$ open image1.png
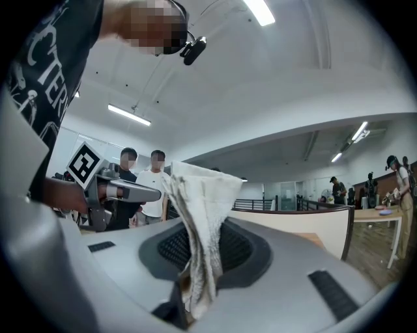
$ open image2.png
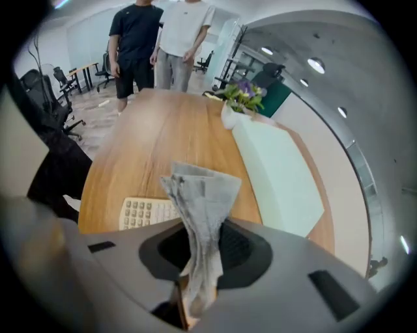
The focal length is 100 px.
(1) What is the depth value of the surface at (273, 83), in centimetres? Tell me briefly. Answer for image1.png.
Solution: Looks like 150 centimetres.
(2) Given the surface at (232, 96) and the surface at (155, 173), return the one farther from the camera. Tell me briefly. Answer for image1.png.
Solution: The surface at (232, 96) is further away.
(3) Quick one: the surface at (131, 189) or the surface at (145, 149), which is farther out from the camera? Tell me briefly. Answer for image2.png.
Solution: It's the surface at (145, 149).
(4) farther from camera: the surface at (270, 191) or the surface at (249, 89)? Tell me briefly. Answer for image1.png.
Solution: The surface at (270, 191) is deeper.
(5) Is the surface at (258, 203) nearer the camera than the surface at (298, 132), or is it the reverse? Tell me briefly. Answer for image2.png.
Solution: The surface at (258, 203) is closer to the camera.
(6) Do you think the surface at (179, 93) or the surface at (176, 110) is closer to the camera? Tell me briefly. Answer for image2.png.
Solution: The surface at (176, 110) is nearer.
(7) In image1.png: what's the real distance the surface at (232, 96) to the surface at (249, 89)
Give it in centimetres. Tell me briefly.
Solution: They're about 45 centimetres apart.
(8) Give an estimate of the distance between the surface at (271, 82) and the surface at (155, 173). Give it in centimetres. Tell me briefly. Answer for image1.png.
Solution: That's roughly 284 centimetres.
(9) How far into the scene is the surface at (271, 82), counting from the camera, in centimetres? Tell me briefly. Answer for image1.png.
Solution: The camera is 153 centimetres from the surface at (271, 82).
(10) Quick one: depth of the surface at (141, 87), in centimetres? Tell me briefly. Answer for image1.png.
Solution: 198 centimetres.
